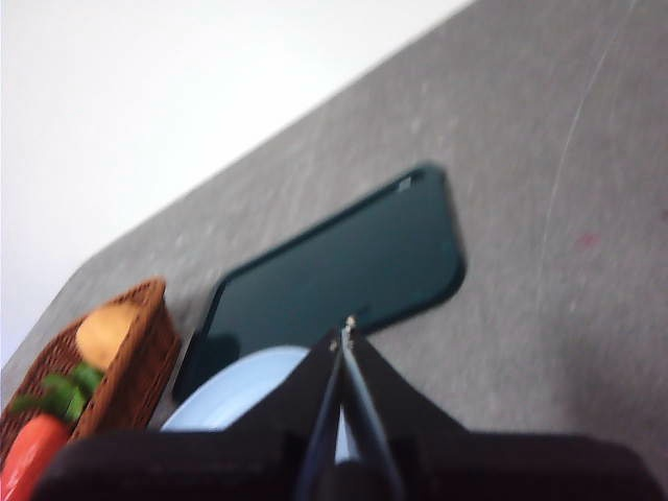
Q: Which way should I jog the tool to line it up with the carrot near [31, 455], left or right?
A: left
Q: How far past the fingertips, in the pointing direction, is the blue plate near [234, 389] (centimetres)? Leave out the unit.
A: 15.8
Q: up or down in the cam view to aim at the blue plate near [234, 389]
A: down
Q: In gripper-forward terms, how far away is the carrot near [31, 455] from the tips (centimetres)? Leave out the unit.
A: 20.1
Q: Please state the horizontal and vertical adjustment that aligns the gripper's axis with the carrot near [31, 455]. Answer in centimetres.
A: 26.1 left; 23.2 down
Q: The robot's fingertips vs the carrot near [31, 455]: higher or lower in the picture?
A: higher
